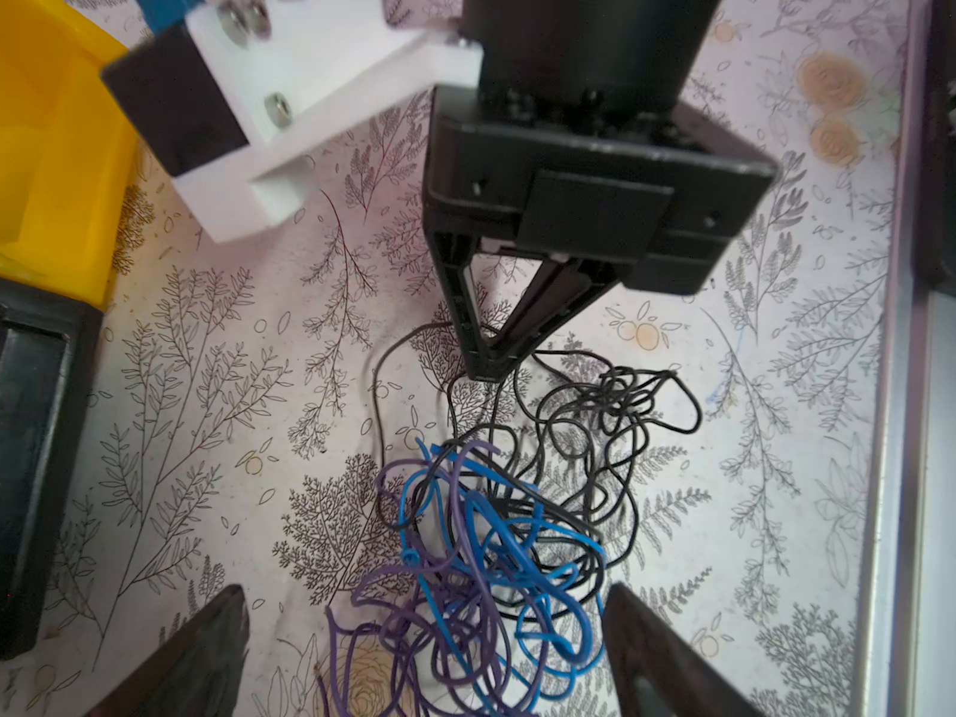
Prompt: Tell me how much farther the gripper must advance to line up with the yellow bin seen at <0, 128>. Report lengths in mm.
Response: ~193 mm.

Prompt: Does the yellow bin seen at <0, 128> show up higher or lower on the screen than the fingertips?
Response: Higher.

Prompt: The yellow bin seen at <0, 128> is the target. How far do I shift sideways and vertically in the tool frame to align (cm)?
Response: Left 22.9 cm, up 10.3 cm.

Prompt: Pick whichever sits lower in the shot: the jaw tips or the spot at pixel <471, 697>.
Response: The spot at pixel <471, 697>.

